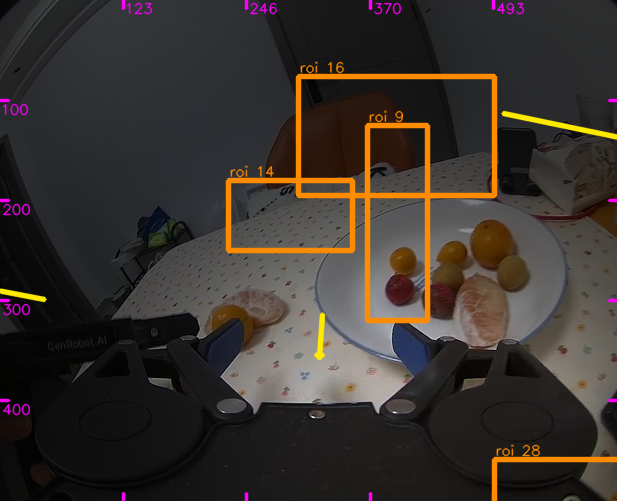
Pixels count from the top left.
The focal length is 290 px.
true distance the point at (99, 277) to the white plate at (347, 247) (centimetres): 276.6
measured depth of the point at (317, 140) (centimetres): 81.9
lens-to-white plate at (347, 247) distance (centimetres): 27.4
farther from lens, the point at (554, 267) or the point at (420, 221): point at (420, 221)
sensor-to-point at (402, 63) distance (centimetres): 134.6
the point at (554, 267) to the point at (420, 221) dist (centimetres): 15.0
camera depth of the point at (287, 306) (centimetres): 28.2
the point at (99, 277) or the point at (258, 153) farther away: point at (99, 277)
